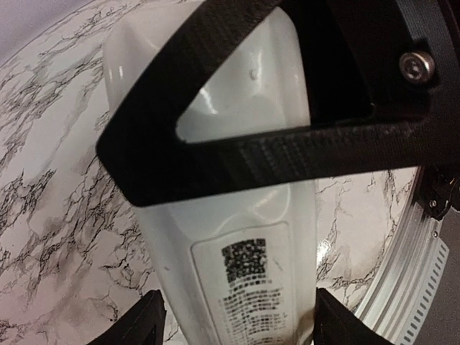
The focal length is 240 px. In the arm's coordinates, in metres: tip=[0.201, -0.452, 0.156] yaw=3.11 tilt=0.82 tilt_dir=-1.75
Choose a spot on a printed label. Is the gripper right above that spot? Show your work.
Printed label: at (243, 266)
Spot straight below the gripper: (236, 303)
Gap right in the image ≈ -0.004 m
Gap up in the image ≈ 0.015 m
Image right, in the arm's axes = (cos(yaw), sin(yaw)) = (cos(3.11), sin(3.11)) = (-1.000, 0.032)
Image up, in the arm's axes = (-sin(yaw), cos(yaw)) = (-0.032, -1.000)
Move = gap right × image right + gap up × image up = -0.004 × (-1.000, 0.032) + 0.015 × (-0.032, -1.000) = (0.004, -0.015) m
Goal = tip + move = (0.201, -0.452) + (0.004, -0.015) = (0.205, -0.467) m
Length of the move = √(0.004² + (-0.015)²) = 0.016 m
Lined up (within 0.02 m)? 0.016 < 0.02, so yes
